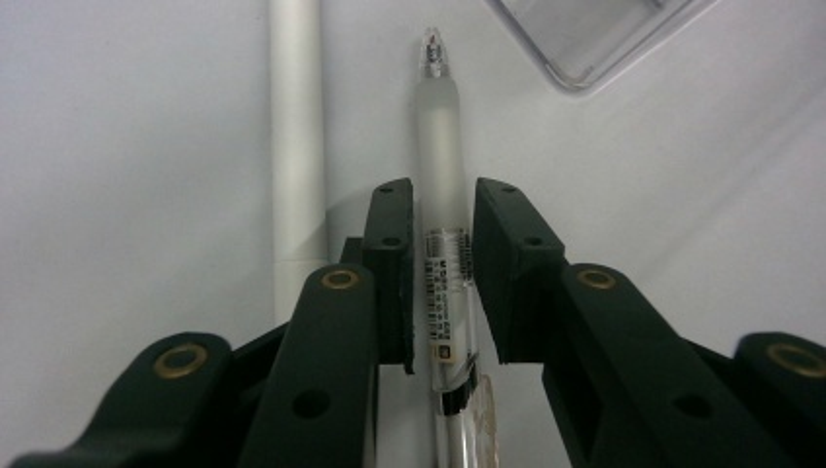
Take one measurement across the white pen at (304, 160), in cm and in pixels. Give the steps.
Actual size ≈ 1.3 cm
Endpoints: (271, 161), (323, 160)
Size in pixels = √((323 − 271)² + (161 − 160)²) = 52 px
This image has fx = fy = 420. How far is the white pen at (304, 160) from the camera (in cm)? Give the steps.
Distance = focal length × actual size ÷ size in pixels = 420 × 1.3 ÷ 52 = 10.5 cm
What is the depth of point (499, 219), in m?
0.083
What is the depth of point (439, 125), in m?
0.107
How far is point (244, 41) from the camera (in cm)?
11.3
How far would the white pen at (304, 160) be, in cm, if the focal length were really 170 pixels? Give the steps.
Distance = focal length × actual size ÷ size in pixels = 170 × 1.3 ÷ 52 = 4.2 cm
